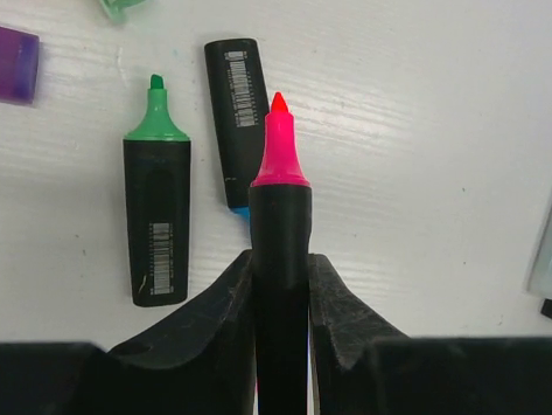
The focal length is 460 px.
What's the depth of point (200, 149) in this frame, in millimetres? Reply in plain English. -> Seen from the camera, point (200, 149) lies at a depth of 211 mm.
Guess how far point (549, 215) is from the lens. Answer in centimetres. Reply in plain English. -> Measured from the camera, point (549, 215) is 29.8 cm away.
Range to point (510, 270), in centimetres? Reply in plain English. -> From where the picture was taken, point (510, 270) is about 29.2 cm away.
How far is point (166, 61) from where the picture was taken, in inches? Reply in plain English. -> Point (166, 61) has a depth from the camera of 7.9 in.
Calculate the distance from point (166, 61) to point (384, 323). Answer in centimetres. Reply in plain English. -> The real-world distance between point (166, 61) and point (384, 323) is approximately 15.8 cm.
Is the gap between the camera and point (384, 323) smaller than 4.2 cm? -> Nope.
